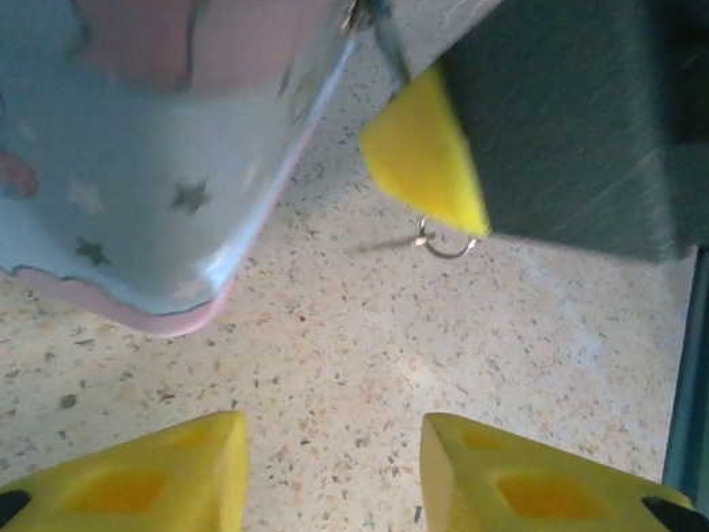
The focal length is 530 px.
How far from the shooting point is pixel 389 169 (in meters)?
0.123

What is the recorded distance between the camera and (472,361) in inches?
8.82

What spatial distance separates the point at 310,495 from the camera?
0.153m

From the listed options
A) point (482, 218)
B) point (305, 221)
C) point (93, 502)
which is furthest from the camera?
point (305, 221)

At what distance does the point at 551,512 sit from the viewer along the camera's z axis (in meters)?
0.076

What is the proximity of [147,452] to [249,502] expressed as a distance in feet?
0.253

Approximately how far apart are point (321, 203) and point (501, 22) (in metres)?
0.134

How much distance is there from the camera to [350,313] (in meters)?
0.195

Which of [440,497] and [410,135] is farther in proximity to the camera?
[410,135]

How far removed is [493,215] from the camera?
0.348ft

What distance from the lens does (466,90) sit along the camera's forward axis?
0.314 ft

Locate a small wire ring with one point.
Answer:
(442, 245)

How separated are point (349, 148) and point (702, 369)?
28.9 centimetres

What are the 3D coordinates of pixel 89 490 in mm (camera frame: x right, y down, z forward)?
(-34, 29, 67)

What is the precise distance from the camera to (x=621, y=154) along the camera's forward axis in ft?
0.288

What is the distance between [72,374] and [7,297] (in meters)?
0.026

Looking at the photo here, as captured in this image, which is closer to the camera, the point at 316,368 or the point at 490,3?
the point at 316,368

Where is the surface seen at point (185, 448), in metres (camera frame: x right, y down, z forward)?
(-0.024, 0.026, 0.076)
